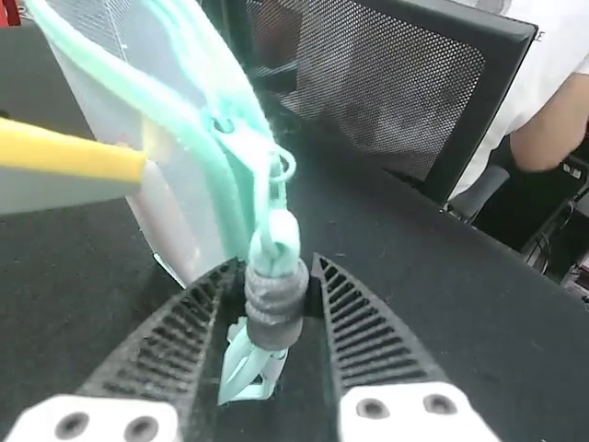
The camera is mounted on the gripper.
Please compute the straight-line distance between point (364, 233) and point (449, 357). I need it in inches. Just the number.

5.0

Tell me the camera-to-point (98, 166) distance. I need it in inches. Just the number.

4.5

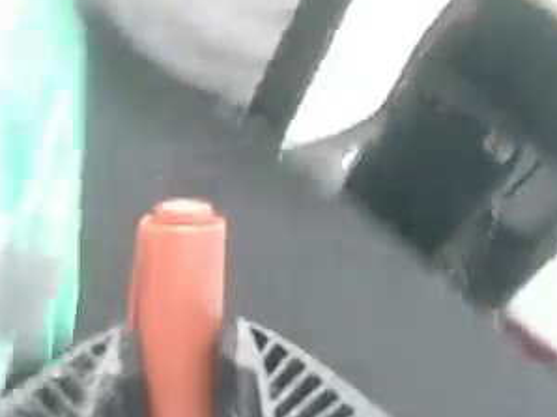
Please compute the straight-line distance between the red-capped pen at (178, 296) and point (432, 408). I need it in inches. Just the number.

12.0

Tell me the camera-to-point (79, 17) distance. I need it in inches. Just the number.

20.3

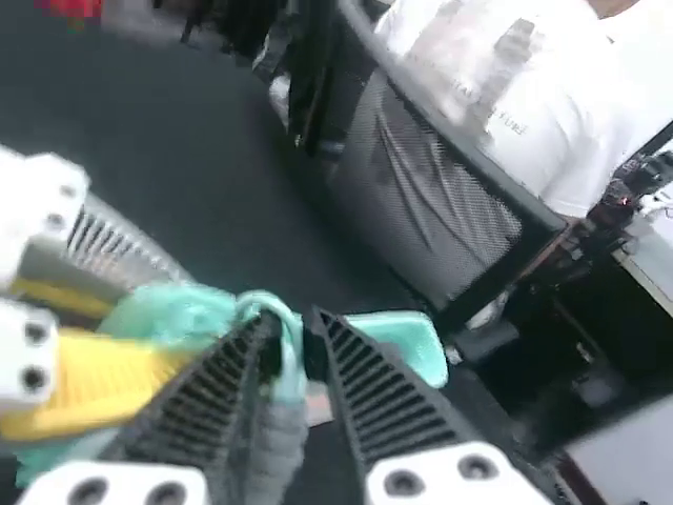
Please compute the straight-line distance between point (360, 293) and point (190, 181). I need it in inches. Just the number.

8.5

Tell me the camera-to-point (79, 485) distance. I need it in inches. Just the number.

2.8

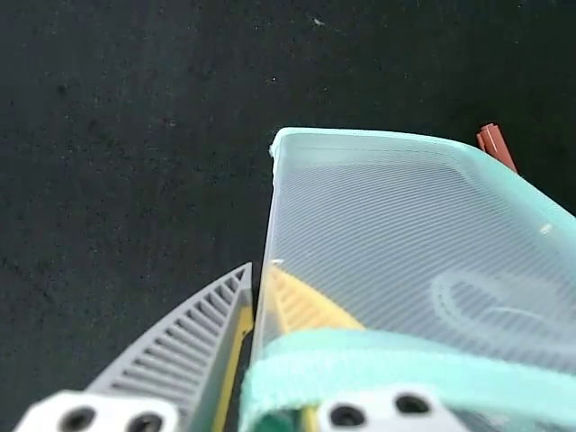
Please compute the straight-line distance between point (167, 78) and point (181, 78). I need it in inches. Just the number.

0.3

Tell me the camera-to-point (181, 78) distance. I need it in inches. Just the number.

9.2

